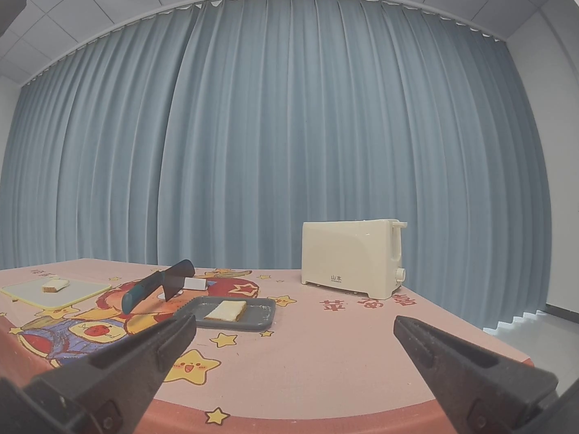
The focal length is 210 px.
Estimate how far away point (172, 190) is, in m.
1.21
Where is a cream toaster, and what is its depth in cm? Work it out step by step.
Pixel: (357, 256)
Edges: (353, 291), (354, 220)
Apparent size = sqrt((354 - 353)**2 + (291 - 220)**2) = 71 px
Real size ~ 15.0 cm
Distance from the camera = focal length * real size / apparent size = 210 * 15.0 / 71 = 44.4 cm
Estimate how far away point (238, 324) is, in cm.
28.0
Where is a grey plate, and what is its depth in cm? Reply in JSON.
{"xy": [197, 308], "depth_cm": 34.1}
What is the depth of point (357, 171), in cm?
122.9
